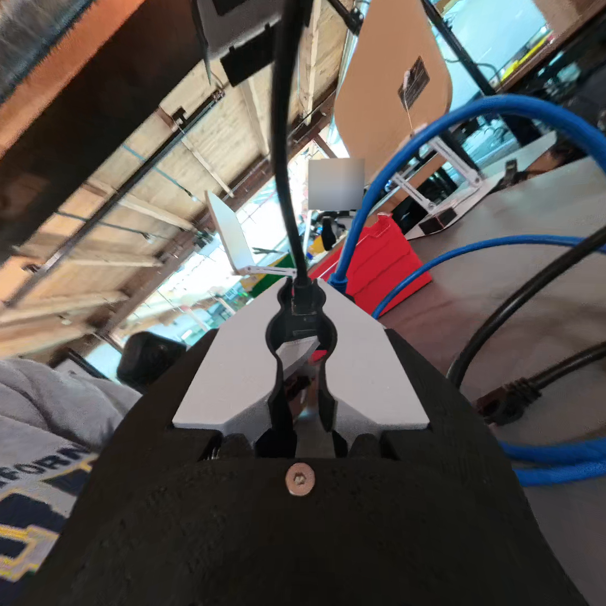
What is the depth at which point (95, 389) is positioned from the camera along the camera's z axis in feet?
1.143

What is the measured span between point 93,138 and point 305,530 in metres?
2.774

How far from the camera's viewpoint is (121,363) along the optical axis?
0.697 ft

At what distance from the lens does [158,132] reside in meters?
3.406

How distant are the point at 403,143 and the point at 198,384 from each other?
0.548 meters

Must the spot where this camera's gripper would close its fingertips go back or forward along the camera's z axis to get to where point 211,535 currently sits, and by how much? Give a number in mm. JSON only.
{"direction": "back", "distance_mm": 110}

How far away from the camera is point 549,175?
329mm

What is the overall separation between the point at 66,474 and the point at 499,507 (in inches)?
14.10

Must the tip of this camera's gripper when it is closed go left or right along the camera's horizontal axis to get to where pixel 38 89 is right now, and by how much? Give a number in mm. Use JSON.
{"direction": "left", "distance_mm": 1823}

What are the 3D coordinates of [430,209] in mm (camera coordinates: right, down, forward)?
(313, -231, 627)

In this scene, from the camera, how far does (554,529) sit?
93mm

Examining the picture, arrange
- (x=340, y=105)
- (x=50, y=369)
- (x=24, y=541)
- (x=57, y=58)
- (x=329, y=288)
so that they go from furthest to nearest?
(x=57, y=58) → (x=340, y=105) → (x=50, y=369) → (x=24, y=541) → (x=329, y=288)

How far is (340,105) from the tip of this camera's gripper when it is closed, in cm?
67.6

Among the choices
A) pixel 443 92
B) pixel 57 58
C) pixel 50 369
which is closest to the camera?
pixel 50 369

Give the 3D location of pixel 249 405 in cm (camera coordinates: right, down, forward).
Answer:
(-1.4, 2.7, 6.8)

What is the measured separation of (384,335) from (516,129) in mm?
2227

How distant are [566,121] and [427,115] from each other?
44.4 cm

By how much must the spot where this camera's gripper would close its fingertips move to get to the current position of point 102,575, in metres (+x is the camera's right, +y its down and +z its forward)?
(-0.031, 0.056, -0.114)

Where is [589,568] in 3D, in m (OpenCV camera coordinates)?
(0.091, 0.085, 0.081)

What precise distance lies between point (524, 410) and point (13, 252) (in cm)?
331.1

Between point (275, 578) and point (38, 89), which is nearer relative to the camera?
point (275, 578)

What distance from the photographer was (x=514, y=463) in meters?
0.116

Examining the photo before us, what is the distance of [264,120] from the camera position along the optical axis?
478.1cm

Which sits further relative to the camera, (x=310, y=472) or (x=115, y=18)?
(x=115, y=18)

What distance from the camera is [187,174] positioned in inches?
182.74

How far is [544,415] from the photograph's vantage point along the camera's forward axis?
0.123 metres

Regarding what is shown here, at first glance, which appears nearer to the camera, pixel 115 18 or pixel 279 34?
pixel 279 34
